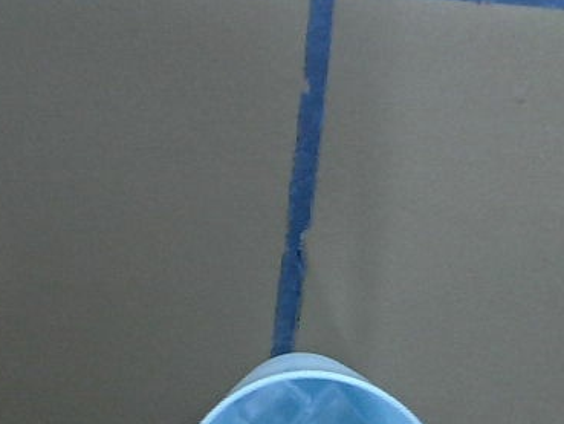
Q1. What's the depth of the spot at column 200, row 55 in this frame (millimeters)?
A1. 276 mm.

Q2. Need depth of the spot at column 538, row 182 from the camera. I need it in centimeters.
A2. 27.6 cm.

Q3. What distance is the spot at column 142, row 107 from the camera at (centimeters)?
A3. 27.6 cm.

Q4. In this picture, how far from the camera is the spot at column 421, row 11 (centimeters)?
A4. 27.6 cm.

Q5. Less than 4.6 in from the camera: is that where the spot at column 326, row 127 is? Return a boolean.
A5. False

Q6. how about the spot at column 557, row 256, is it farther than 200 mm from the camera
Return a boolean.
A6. True

